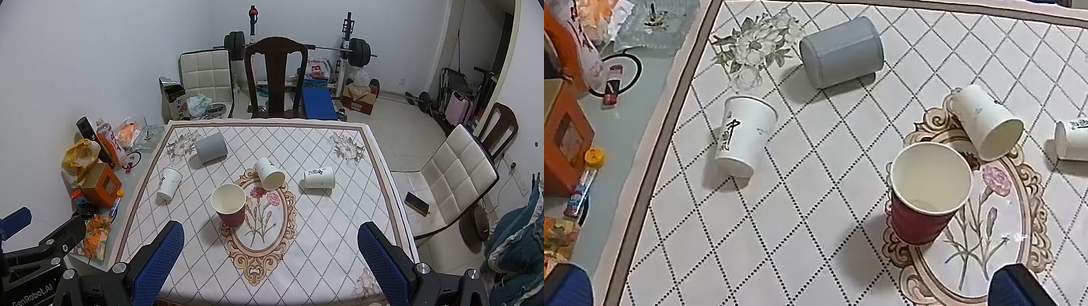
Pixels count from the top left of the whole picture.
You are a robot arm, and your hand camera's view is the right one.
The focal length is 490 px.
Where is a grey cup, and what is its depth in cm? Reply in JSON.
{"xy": [840, 51], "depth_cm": 66.3}
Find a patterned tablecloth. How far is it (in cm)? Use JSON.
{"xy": [784, 302], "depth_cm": 52.0}
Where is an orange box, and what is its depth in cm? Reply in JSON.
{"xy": [546, 138], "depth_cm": 56.1}
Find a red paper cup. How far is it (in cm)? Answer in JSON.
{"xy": [924, 203], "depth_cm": 48.8}
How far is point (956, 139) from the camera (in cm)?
64.2
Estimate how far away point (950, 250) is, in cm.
54.2
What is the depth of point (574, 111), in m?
0.630
